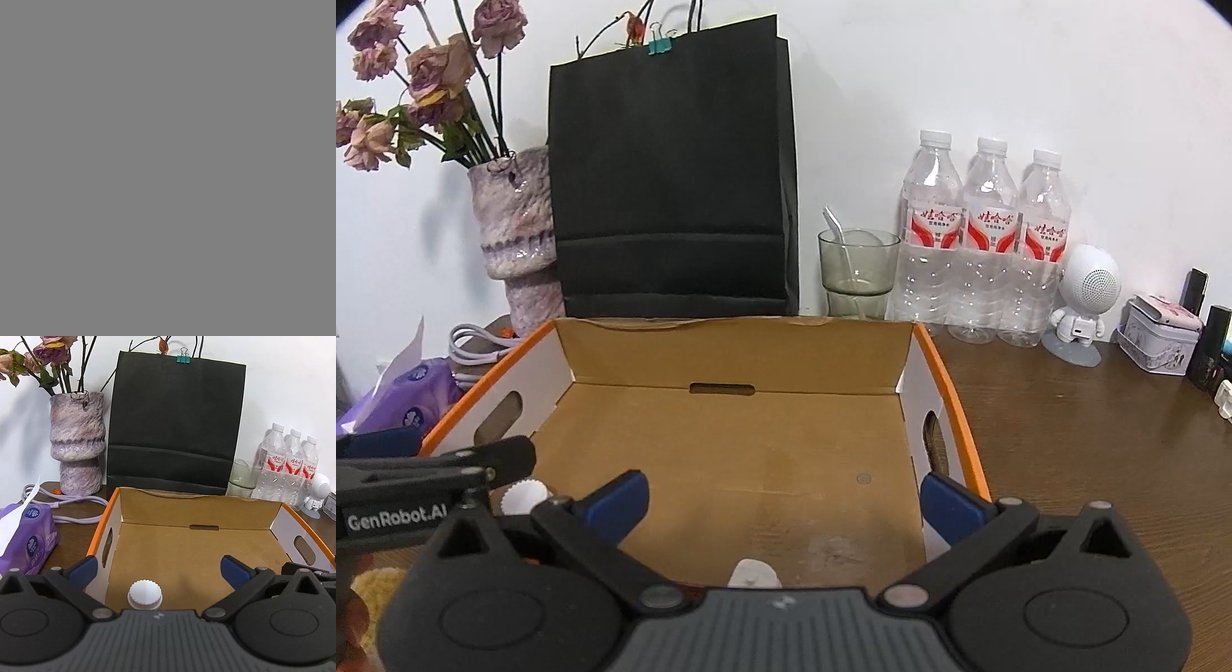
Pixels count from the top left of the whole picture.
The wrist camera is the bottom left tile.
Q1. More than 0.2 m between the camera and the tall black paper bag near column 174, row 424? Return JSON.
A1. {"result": true}

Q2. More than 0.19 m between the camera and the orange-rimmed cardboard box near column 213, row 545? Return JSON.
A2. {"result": true}

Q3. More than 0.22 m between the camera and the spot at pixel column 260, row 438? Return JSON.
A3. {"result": true}

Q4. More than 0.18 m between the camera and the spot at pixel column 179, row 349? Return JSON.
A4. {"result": true}

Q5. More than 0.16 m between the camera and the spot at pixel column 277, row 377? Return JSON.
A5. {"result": true}

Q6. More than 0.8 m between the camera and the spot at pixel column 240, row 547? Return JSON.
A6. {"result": false}

